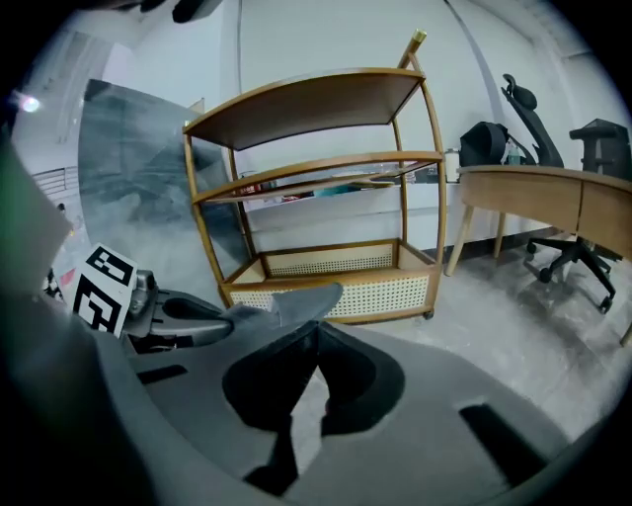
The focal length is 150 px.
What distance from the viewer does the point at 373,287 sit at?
359 mm

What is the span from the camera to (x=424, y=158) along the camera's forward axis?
0.246 meters

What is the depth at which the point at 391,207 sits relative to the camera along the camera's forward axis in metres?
0.547

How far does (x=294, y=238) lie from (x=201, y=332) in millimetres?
535

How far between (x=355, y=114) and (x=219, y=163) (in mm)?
544

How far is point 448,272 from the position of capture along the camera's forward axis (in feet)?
1.749

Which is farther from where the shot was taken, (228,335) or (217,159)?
(217,159)

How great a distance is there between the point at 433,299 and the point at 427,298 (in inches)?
0.88

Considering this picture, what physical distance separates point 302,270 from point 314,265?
0.206ft

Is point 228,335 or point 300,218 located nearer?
point 228,335

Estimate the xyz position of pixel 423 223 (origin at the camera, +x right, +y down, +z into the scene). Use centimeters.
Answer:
(45.4, -10.7, 56.9)

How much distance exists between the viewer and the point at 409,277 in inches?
13.36

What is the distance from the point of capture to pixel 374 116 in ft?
1.290

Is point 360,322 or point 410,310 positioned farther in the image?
point 360,322

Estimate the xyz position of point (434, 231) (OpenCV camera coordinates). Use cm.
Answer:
(52.0, -7.5, 57.4)

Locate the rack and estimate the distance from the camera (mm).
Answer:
(335, 267), 664 mm

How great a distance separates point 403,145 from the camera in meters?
0.626

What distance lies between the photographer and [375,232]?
60.6 cm
